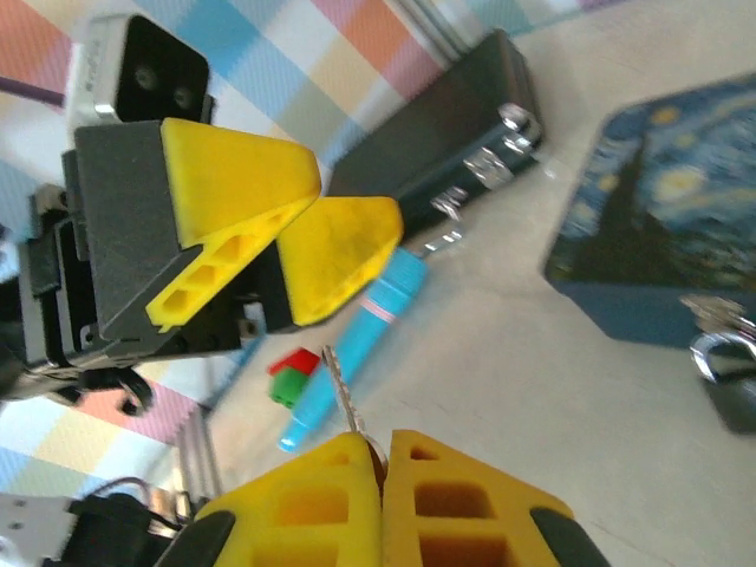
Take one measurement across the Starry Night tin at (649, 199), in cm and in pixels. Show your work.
Actual size ≈ 14.1 cm
Edge pixels: (649, 100), (649, 341)
Size in the image = 341 - 100 = 241 px
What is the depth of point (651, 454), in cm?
24.2
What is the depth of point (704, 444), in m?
0.227
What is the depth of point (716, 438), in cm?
22.5
